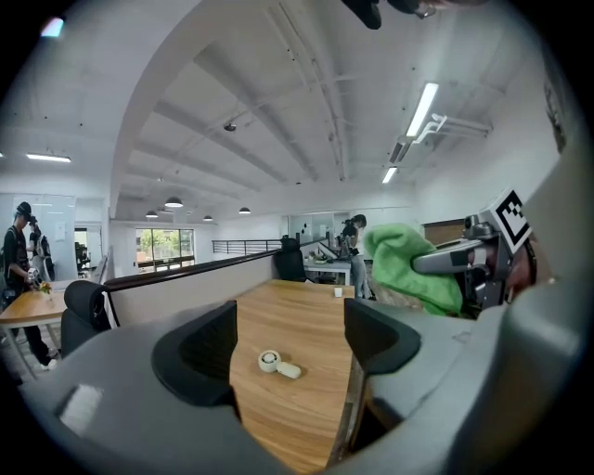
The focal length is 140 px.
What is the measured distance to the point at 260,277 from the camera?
4.098 feet

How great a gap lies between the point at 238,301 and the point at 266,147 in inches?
162.35

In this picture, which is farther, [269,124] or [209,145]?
[209,145]

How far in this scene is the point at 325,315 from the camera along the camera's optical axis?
677 mm

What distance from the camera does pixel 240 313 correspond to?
71.8cm

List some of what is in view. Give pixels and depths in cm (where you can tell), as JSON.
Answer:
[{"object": "cloth", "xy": [412, 267]}, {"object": "fan", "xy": [275, 364], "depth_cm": 34.2}]

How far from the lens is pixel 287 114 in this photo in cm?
235.1

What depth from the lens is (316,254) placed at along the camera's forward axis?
236.3 centimetres

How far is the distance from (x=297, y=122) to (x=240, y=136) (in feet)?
4.982

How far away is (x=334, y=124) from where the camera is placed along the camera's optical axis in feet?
7.645

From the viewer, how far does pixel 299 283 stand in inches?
48.33

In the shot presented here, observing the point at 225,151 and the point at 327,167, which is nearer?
the point at 225,151

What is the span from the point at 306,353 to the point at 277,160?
503.9 centimetres

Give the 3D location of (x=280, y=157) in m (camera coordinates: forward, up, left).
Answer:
(4.226, 2.561, 0.433)

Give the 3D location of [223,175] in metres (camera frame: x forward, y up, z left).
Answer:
(4.737, 2.255, 2.674)

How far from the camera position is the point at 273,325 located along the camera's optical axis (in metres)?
0.615

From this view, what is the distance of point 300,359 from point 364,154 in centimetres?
474.5

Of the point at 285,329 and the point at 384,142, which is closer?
the point at 285,329
